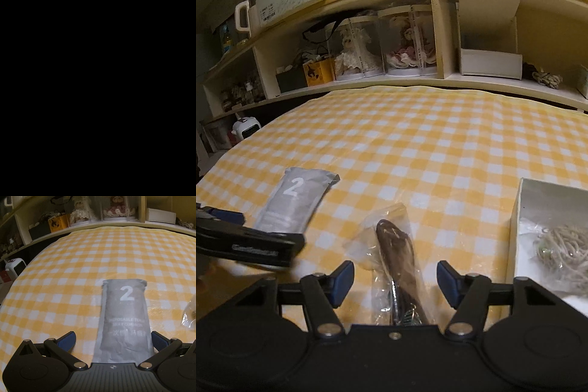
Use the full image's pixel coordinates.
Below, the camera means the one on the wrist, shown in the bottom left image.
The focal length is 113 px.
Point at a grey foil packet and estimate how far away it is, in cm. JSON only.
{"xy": [125, 316], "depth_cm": 16.0}
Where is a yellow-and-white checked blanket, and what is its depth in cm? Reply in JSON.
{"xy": [98, 259], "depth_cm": 25.8}
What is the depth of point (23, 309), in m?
0.179
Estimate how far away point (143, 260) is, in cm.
25.2
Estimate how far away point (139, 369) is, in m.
0.055
